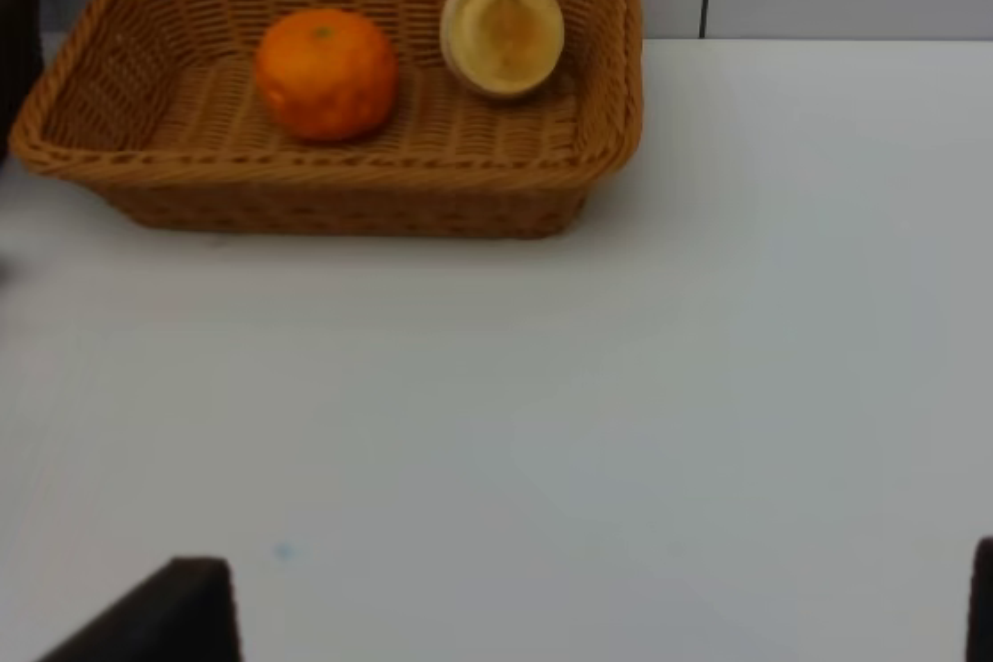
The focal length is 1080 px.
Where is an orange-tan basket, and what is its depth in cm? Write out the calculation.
Location: (356, 198)
Edge pixels: (33, 89), (642, 98)
Span in pixels = √((642 - 33)² + (98 - 89)²) = 609 px
True span ≈ 31.6 cm
Depth = focal length · true span / span in pixels = 1080 · 31.6 / 609 = 56.0 cm
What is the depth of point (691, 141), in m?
0.659
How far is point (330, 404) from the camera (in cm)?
51.0
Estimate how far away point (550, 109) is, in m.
0.678
